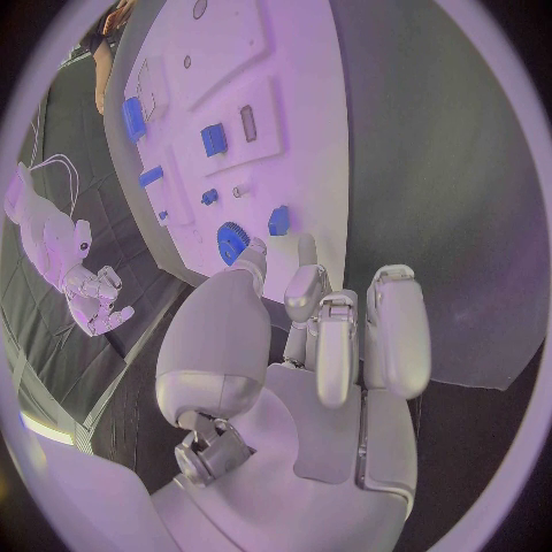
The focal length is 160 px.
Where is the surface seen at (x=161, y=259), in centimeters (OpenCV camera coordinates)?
(-48.2, -6.1, 53.7)

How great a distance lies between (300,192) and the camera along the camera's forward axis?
13.1cm

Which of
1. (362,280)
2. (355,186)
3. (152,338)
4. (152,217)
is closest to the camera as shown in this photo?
(355,186)

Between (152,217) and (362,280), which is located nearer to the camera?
(362,280)

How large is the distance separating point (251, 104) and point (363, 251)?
0.470ft

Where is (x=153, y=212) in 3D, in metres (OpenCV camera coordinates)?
(-0.348, -0.146, 0.338)

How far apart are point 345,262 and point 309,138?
100mm

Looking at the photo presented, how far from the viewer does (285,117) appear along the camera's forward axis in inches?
3.80

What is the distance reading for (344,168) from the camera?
10.0 centimetres

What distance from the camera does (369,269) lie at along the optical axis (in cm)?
14.1

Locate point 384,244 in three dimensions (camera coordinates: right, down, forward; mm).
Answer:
(95, -24, 120)

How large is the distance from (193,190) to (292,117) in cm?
17.0

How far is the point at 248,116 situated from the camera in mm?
101

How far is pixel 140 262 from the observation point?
88.8 cm

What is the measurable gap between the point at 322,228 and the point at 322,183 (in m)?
0.036

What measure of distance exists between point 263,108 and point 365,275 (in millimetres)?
154

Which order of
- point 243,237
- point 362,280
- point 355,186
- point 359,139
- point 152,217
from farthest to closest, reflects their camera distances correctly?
1. point 152,217
2. point 243,237
3. point 362,280
4. point 355,186
5. point 359,139

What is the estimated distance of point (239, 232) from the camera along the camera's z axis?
19.3cm

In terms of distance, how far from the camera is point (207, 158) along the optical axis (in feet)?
0.480

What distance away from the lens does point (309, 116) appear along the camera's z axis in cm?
8.9

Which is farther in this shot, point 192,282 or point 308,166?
point 192,282

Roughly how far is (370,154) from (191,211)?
0.830 feet

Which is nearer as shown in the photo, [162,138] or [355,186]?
[355,186]
